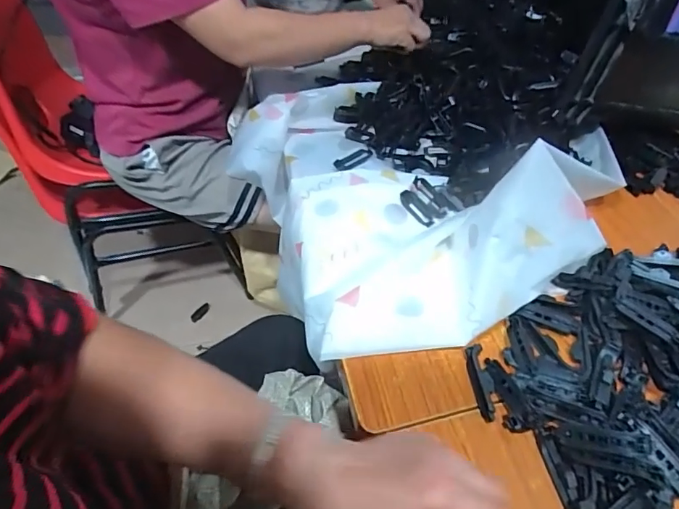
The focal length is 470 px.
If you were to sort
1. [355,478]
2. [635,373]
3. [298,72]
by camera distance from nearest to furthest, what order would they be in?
[355,478], [635,373], [298,72]

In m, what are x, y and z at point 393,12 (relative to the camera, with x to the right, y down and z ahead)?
(0.087, -0.380, 0.715)

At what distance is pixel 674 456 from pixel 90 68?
0.904 meters

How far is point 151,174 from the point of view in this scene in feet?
2.599

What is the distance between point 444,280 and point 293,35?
42.1 cm

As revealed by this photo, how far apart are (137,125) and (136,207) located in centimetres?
27.7

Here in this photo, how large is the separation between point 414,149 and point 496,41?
287mm

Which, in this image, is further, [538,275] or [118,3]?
[118,3]

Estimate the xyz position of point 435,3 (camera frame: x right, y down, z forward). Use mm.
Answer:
(209, -540, 969)

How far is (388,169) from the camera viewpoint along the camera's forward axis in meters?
0.626

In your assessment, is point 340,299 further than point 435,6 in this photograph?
No

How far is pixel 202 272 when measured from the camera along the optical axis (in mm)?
1264

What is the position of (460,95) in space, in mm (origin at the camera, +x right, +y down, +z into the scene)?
(192, -250, 705)

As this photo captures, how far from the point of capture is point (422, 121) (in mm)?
679

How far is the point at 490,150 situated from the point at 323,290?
318mm

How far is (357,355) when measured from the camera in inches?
18.35

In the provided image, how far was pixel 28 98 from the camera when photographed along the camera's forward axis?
959 mm

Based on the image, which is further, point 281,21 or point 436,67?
point 436,67

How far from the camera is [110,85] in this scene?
2.551ft

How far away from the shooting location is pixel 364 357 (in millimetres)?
462

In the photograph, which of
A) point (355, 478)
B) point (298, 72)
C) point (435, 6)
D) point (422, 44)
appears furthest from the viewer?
point (435, 6)

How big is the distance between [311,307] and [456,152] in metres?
0.332

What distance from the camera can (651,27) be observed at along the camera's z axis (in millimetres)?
524
